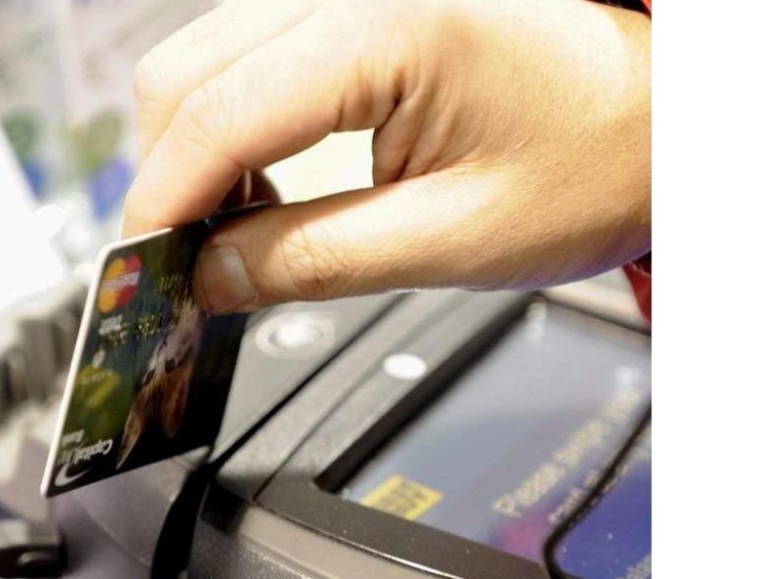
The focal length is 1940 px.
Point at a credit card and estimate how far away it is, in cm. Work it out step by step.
Position in the image: (144, 362)
Edge pixels: (98, 480), (197, 222)
Size in the image = sqrt((197 - 98)**2 + (480 - 222)**2) = 276 px
Real size ~ 5.6 cm
Distance = focal length * real size / size in the image = 1940 * 5.6 / 276 = 39.4 cm
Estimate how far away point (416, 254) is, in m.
0.391
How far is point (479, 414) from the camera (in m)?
0.476
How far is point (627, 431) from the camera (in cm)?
47.1
